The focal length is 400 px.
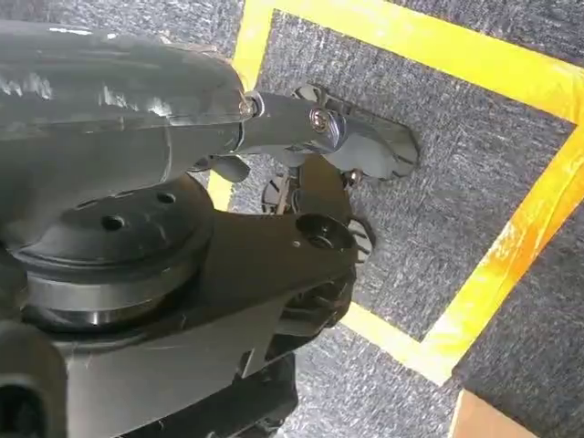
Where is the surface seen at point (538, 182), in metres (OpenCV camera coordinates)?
(0.312, -0.047, 0.508)

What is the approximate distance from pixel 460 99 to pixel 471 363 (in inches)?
15.91

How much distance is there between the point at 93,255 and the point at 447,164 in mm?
504

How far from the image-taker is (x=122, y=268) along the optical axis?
15.9cm

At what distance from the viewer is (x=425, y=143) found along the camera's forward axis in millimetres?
560

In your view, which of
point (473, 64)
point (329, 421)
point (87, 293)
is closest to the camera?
point (87, 293)

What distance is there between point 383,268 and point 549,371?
0.891ft

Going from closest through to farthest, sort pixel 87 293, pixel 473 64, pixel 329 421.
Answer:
1. pixel 87 293
2. pixel 473 64
3. pixel 329 421

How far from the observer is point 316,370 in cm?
79.5

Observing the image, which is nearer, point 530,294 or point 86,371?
point 86,371

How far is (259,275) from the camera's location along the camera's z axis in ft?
0.771

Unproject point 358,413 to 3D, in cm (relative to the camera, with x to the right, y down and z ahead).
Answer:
(12.9, 38.1, 77.3)

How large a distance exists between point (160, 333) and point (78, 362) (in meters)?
0.036

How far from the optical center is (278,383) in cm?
36.5

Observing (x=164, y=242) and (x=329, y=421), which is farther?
(x=329, y=421)

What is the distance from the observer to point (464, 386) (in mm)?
645

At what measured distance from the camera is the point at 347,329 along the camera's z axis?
72.7 centimetres

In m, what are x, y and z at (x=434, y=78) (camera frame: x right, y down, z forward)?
(0.189, -0.187, 0.529)

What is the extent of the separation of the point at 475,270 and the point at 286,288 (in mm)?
439

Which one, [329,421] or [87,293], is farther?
[329,421]

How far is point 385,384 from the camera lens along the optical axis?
2.368ft

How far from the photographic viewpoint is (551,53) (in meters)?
0.461

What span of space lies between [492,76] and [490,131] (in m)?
0.068
